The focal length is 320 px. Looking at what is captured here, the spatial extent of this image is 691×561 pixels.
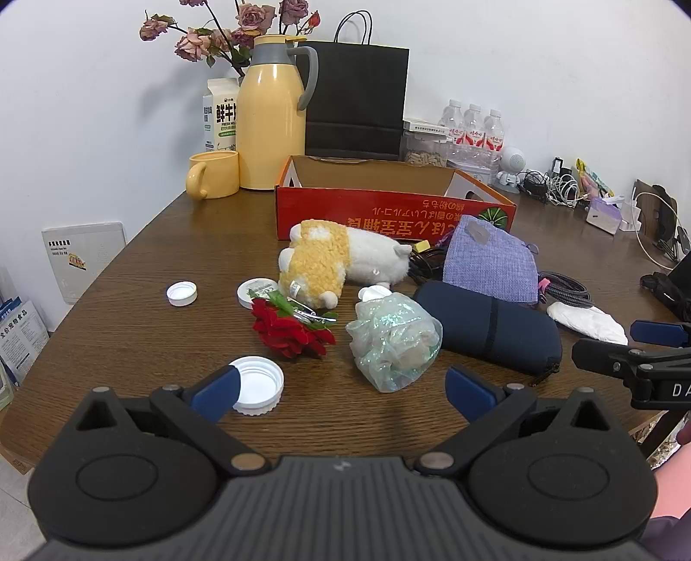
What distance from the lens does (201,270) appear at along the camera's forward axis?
1.091 ft

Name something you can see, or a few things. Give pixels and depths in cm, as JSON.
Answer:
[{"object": "yellow thermos", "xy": [270, 116], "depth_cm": 51.4}, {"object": "white lid", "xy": [256, 383], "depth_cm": 19.5}, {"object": "plush toy", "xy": [337, 258], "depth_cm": 27.9}, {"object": "navy zip case", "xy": [488, 325], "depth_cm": 23.9}, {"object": "red fabric flower", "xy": [289, 330], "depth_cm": 20.7}, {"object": "purple cloth pouch", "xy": [492, 263], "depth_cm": 30.0}]

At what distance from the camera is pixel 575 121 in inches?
29.42

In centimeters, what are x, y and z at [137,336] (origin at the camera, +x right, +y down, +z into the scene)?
(-17.8, 4.2, 23.5)

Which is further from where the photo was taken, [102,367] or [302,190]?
[302,190]

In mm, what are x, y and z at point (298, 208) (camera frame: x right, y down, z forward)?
(-55, -97, 378)

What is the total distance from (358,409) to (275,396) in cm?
5.5

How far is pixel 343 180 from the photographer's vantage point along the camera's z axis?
1.916 ft

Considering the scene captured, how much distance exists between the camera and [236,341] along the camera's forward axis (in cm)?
24.5

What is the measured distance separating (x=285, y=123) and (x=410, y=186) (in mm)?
266

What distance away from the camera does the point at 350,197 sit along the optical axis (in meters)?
0.375

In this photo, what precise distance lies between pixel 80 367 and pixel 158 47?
2.827 feet

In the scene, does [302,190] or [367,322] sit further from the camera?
[302,190]

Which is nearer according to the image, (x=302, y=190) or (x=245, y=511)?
(x=245, y=511)

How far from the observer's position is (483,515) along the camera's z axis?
0.141 feet

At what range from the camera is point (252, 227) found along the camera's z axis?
0.437 m

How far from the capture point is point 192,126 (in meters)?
0.719

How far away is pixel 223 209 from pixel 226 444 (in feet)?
1.615
